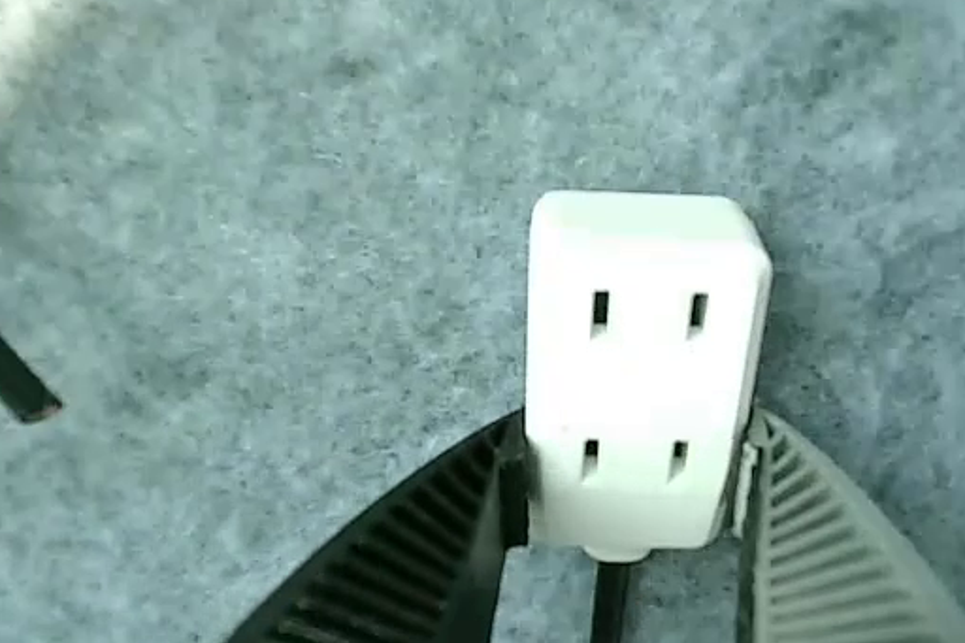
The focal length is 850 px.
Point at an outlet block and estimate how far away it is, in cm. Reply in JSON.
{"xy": [647, 361], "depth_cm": 11.0}
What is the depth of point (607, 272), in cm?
10.4
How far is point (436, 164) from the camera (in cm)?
12.0
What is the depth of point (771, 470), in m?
0.112
